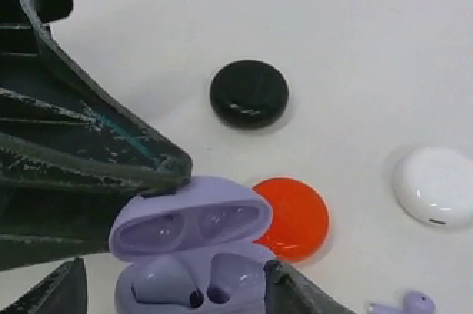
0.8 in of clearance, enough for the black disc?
no

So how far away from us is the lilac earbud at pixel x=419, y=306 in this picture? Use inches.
about 11.0 in

